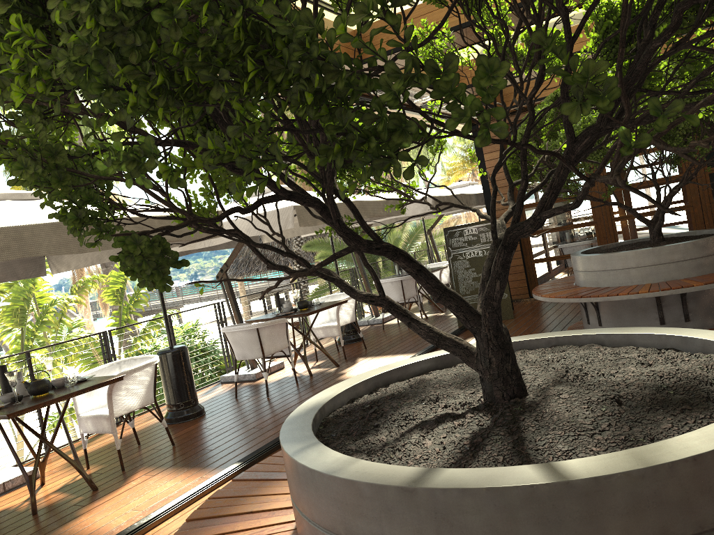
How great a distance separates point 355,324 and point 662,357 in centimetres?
698

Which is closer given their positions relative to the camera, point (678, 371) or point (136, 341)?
point (678, 371)

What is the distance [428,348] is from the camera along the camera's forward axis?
23.9 feet

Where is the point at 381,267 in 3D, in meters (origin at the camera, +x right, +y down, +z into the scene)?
(0.60, 0.28, 15.09)

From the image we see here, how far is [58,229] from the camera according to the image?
12.2 feet

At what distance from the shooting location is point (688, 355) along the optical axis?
2.16m

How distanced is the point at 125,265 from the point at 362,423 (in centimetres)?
95

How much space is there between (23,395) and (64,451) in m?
1.72

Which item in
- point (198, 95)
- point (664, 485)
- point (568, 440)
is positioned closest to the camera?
point (198, 95)

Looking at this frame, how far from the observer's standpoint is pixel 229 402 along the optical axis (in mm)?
6555

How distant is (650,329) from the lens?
8.13ft

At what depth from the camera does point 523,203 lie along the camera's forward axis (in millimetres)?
1702

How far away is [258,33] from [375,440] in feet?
4.45

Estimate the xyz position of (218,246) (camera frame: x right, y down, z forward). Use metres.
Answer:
(-1.86, -0.12, 8.31)

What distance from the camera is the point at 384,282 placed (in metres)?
9.50

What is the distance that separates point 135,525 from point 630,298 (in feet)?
14.2

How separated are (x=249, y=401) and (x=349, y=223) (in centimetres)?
404

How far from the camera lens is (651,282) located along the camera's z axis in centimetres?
582

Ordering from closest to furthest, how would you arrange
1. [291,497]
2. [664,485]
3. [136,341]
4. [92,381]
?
[664,485]
[291,497]
[92,381]
[136,341]

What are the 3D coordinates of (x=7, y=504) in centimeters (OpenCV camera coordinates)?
(-257, 183, 455)

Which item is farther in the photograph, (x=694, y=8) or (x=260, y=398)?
(x=260, y=398)

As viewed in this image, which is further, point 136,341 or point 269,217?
point 136,341

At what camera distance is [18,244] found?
11.4 ft
